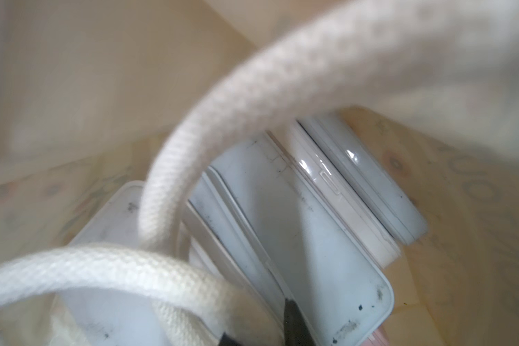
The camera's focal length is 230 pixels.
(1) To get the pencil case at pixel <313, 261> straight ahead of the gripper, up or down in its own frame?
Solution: Down.
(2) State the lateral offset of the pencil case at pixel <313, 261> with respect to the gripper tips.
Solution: Right by 3.6 centimeters.
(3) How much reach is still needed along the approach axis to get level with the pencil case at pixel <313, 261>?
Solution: 7.3 centimeters.
